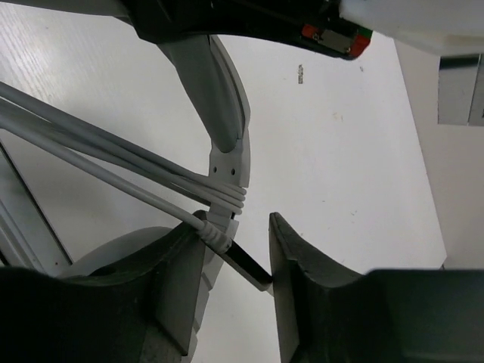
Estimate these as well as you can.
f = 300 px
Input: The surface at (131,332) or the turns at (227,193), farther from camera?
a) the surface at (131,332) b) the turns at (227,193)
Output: b)
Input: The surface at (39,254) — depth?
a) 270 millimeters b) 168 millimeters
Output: a)
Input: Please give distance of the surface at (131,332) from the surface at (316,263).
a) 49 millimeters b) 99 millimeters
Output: a)
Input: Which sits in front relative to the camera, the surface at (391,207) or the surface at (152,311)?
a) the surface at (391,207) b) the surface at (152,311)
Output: b)
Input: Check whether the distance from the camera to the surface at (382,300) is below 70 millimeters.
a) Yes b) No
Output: a)
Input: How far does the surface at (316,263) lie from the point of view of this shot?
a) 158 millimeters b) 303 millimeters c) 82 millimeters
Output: c)
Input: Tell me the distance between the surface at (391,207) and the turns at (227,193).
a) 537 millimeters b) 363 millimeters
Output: a)
